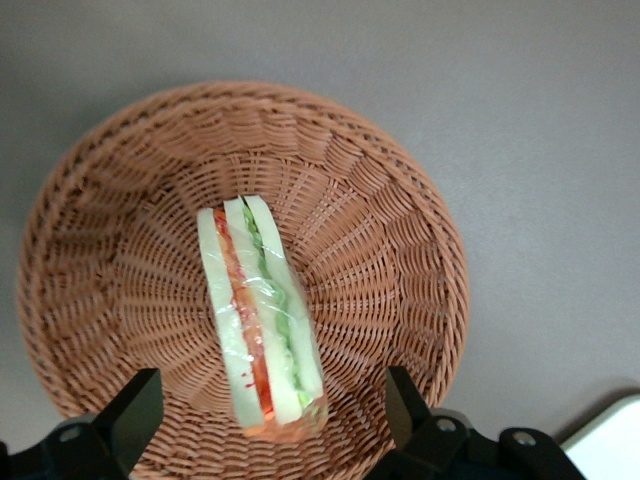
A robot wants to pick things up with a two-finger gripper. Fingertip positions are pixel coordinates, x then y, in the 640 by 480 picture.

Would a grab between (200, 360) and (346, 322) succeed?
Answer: Yes

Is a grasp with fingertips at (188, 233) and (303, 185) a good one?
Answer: No

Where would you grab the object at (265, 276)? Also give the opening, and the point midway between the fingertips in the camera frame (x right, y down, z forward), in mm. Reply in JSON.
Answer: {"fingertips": [[210, 346], [325, 306]], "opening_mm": 71, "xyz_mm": [-32, 47, 223]}

